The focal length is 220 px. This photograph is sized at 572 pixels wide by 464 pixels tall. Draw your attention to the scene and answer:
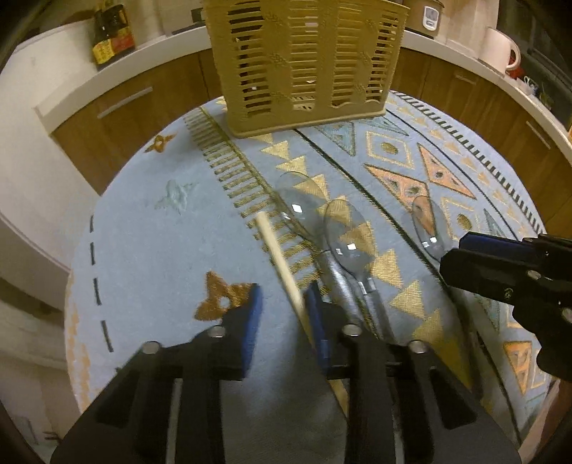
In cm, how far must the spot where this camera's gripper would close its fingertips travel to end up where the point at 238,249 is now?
4.3

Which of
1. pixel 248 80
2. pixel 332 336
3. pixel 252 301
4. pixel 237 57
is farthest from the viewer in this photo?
pixel 248 80

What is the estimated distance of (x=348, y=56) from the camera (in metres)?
0.142

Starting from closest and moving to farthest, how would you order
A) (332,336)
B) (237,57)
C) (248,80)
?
(332,336) < (237,57) < (248,80)

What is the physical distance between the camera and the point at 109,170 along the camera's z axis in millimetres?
411

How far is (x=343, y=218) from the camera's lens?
0.151 m

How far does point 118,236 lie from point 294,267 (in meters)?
0.156

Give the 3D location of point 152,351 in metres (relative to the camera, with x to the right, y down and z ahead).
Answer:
(-0.049, 0.043, 0.063)

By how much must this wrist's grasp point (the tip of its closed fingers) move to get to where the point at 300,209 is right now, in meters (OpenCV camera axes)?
(0.011, -0.054, 0.026)

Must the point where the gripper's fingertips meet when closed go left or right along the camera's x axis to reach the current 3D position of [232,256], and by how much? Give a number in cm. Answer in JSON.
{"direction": "left", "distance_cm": 3.5}

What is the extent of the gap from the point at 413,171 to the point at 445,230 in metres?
0.063

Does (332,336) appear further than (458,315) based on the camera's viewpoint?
No

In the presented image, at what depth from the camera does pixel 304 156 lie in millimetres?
183

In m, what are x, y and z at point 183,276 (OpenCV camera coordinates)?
(-0.069, 0.027, 0.136)

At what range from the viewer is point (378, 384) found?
5.0 cm

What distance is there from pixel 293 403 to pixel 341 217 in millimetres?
125

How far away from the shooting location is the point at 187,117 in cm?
23.2

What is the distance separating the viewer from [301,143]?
19.1 cm

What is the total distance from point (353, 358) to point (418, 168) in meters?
0.185

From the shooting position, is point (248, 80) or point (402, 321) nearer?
point (402, 321)

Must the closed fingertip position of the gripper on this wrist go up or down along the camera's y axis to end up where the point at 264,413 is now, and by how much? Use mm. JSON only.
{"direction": "down", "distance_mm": 66}

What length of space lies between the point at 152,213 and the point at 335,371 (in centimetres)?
17.7

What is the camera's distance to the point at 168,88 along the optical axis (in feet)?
1.038

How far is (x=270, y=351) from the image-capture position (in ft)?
0.371

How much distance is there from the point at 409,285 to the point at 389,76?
21.3 centimetres

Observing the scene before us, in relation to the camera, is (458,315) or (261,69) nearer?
(458,315)

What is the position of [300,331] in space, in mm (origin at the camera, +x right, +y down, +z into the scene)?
(8, 54, 118)
